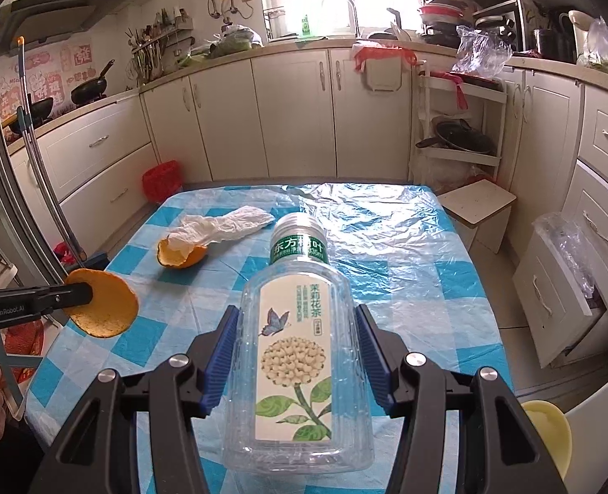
Point (247,138) vs point (295,84), which is nearer the lens? Use a full sentence.
Comparing point (247,138) and point (295,84), the smaller distance from the camera belongs to point (295,84).
From this vantage point, how far off is point (256,60), in mm? Use a full sentence.
The z-distance from the camera to point (256,60) is 957 mm.
From this vantage point, how far off is point (180,334), in mm? Use a full sentence.
From the look of it, point (180,334) is 220 mm from the camera.
Please compute the straight-line distance between point (295,84) and point (296,172). Report lengths in mm. Use a full sentence.
From point (295,84) to point (296,172) it is 465 mm.
